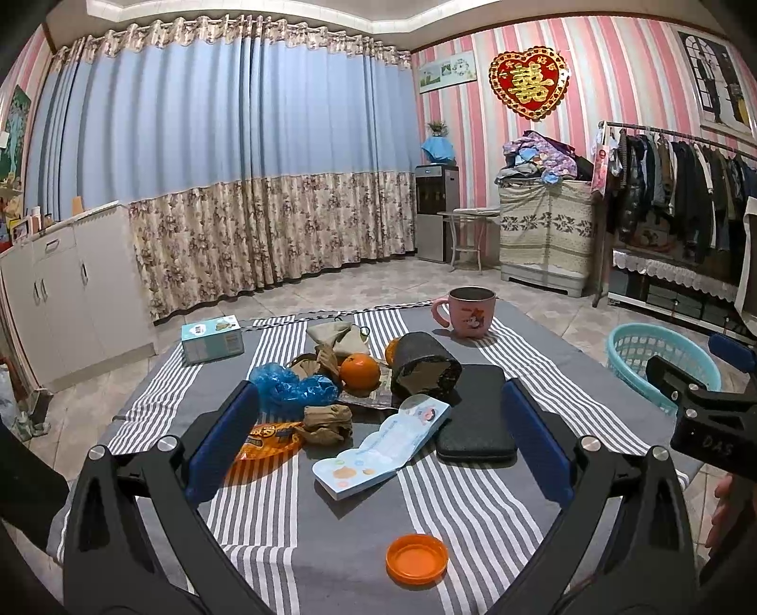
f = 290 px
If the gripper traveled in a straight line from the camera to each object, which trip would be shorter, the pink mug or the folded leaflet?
the folded leaflet
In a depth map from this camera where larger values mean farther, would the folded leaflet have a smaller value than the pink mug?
yes
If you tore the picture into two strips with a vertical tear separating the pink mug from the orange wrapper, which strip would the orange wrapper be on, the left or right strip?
left
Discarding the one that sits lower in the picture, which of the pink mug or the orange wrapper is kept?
the pink mug
